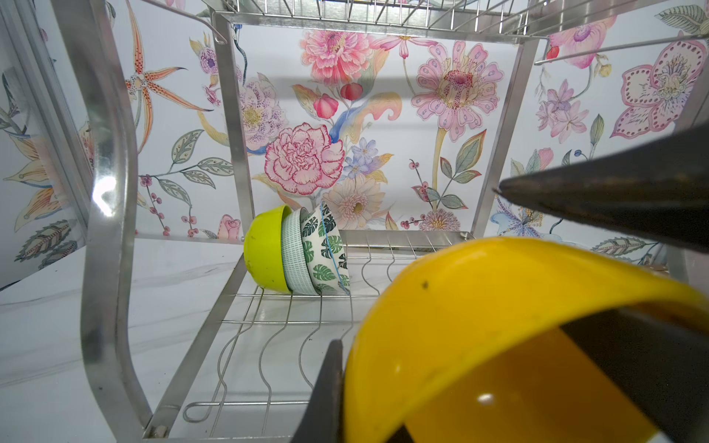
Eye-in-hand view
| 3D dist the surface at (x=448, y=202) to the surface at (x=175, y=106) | 555 mm |
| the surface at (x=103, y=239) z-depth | 143 mm |
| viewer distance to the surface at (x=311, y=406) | 64 mm |
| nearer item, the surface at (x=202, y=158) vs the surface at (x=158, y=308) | The surface at (x=158, y=308) |
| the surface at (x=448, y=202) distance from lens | 517 mm |
